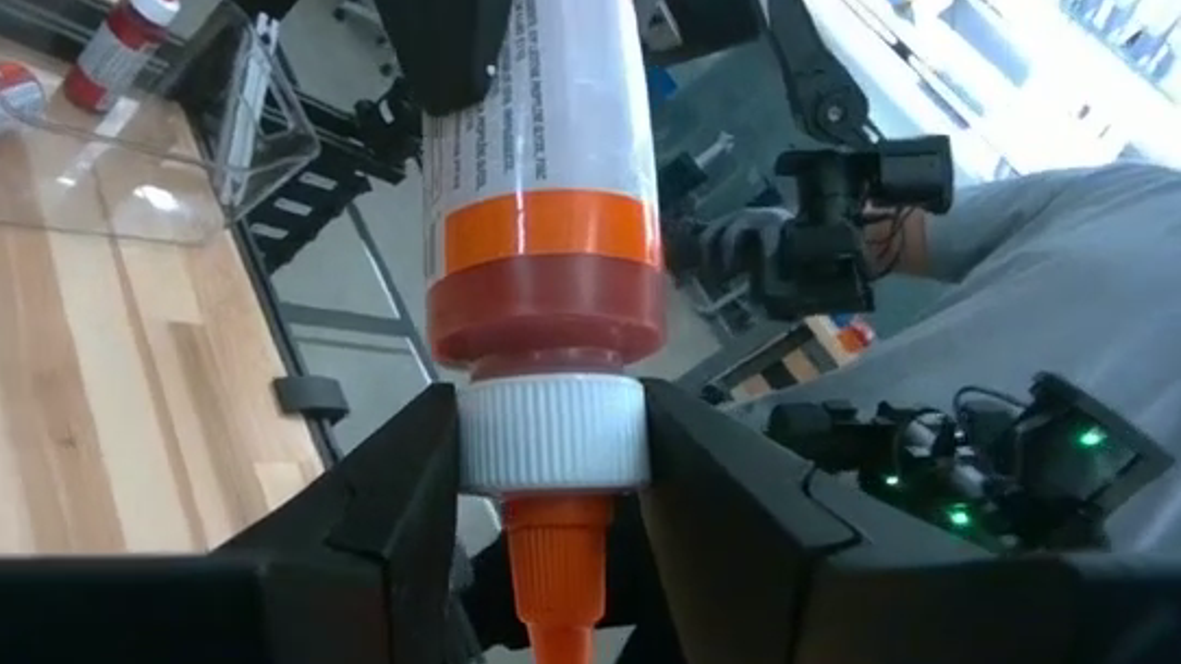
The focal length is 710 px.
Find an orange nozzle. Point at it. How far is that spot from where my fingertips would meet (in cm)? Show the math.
Where the fingertips would meet: at (553, 414), depth ~ 11.0 cm
Orange nozzle: at (554, 571), depth ~ 9.1 cm
Forward = object depth - fingertip depth = 9.1 - 11.0 = -1.9 cm
Right of the fingertips ~ -0.1 cm
Down from the fingertips ~ 1.7 cm
Total distance = sqrt(forward**2 + right**2 + down**2) = sqrt((-1.9)**2 + (-0.1)**2 + 1.7**2) = 2.6 cm
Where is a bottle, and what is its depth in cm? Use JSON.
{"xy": [537, 131], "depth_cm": 10.0}
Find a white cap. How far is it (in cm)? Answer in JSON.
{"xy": [545, 432], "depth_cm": 9.0}
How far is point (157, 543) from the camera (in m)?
0.340
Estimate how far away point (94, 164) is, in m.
0.381
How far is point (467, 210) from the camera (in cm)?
10.1
